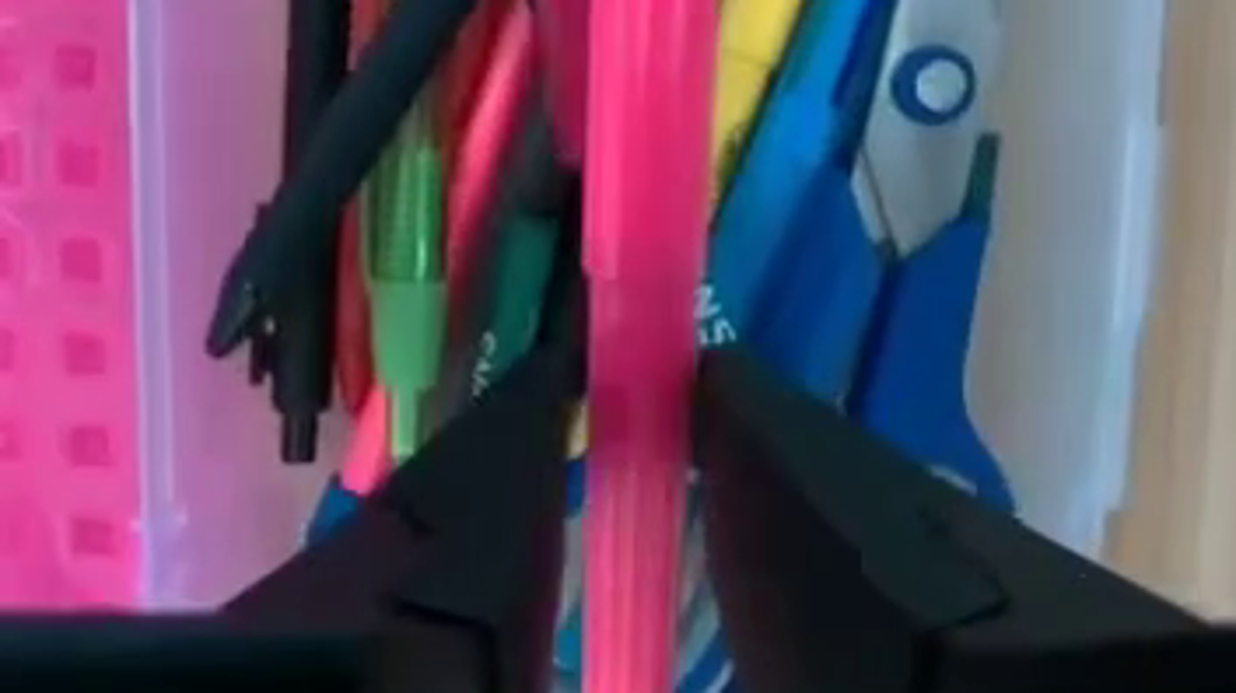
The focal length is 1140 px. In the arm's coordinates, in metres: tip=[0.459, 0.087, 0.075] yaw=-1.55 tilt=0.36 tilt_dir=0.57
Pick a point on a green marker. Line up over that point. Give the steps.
Green marker: at (404, 236)
Spot straight below the gripper: (639, 405)
Gap right in the picture ~ -0.042 m
Gap up in the picture ~ 0.012 m
Picture right, in the arm's axes = (cos(yaw), sin(yaw)) = (cos(-1.55), sin(-1.55)) = (0.021, -1.000)
Picture up, in the arm's axes = (-sin(yaw), cos(yaw)) = (1.000, 0.021)
Move = gap right * picture right + gap up * picture up = -0.042 * (0.021, -1.000) + 0.012 * (1.000, 0.021) = (0.011, 0.042) m
New position = tip + move = (0.459, 0.087) + (0.011, 0.042) = (0.470, 0.129) m
Length of the move = sqrt(0.011**2 + 0.042**2) = 0.043 m
Lined up before the move (within 0.02 m)? 0.043 >= 0.02, so no
